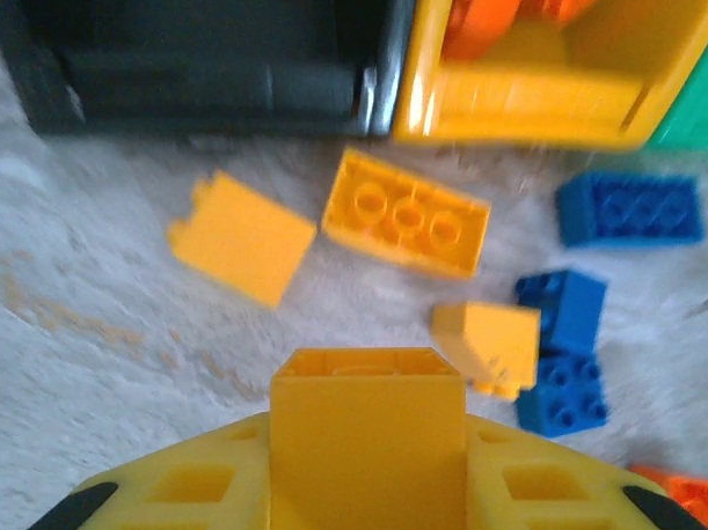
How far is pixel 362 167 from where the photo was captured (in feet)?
0.582

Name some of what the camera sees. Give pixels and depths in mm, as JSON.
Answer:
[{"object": "black bin", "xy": [205, 72], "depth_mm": 147}, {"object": "yellow-orange brick", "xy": [367, 390], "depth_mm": 68}]

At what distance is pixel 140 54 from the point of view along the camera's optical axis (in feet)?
0.466

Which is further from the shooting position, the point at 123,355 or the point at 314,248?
the point at 314,248

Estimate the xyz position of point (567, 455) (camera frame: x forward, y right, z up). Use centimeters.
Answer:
(7.0, 3.3, -3.0)

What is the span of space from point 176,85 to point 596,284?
0.172 m

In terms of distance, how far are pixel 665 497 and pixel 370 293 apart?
0.455 ft

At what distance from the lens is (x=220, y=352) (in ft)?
0.574

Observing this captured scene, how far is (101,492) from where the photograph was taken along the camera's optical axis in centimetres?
6.1

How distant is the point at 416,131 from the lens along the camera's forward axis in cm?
17.0

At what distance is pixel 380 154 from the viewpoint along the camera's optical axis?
203 millimetres

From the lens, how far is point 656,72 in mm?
185

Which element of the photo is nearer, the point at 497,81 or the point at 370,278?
the point at 497,81

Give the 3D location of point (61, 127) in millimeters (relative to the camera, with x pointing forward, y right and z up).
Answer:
(144, -92, 43)

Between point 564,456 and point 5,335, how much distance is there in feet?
0.588

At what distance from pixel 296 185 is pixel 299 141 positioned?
2.0 centimetres

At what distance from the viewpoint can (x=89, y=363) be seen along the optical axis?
0.538 ft
